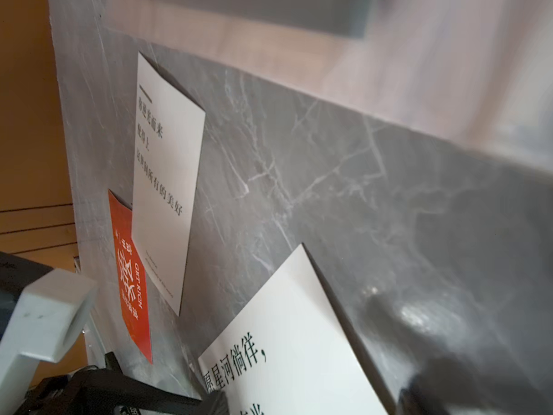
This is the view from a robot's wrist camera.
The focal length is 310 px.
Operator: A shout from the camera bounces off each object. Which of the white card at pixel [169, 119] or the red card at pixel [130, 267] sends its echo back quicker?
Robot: The white card.
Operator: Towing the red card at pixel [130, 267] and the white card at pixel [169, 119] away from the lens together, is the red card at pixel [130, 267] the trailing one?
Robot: No.
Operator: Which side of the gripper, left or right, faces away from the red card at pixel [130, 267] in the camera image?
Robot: Right.
